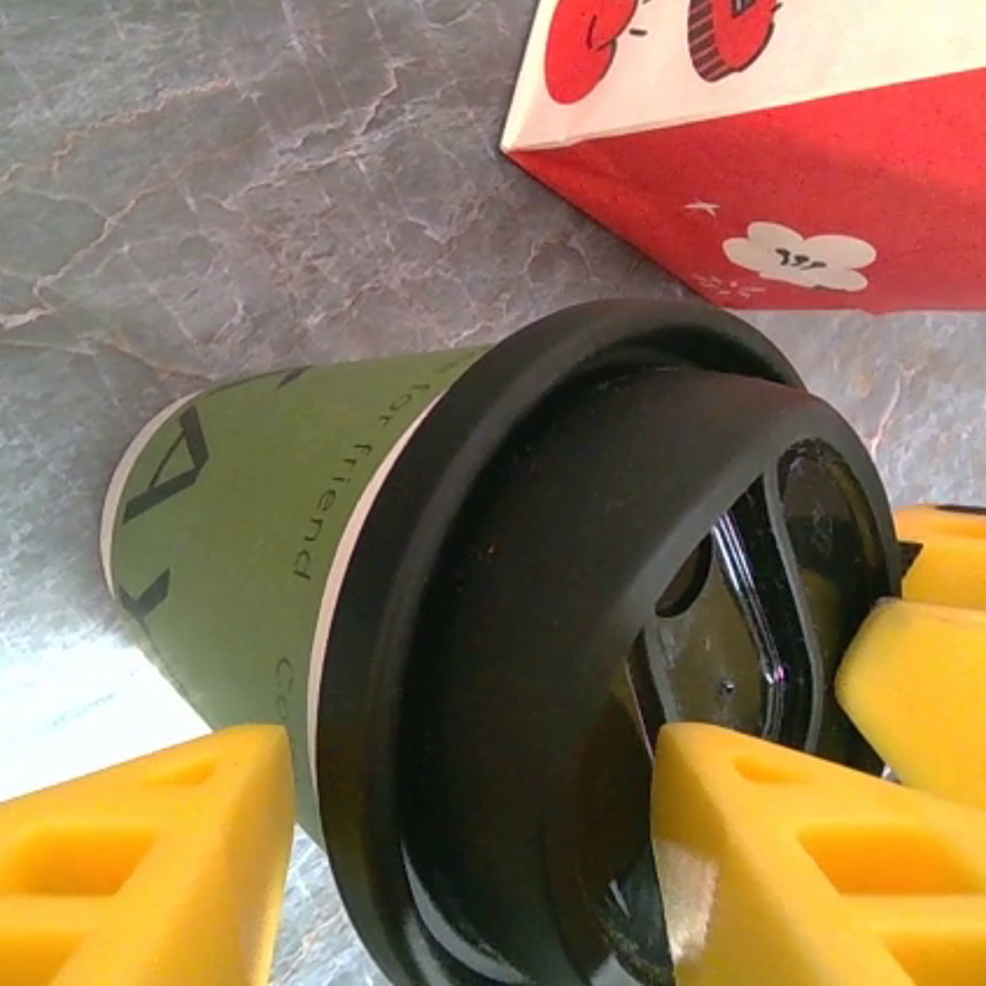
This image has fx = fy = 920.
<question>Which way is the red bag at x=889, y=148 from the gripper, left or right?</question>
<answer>Right.</answer>
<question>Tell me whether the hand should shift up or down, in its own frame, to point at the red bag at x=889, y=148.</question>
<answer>Up.</answer>
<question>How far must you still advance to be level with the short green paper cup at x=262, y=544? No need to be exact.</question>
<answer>1 in.</answer>
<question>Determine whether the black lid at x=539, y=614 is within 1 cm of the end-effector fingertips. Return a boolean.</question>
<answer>False</answer>
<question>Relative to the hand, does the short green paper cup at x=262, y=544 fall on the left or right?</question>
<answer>Left.</answer>
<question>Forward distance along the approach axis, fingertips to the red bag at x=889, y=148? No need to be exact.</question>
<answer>4 in.</answer>
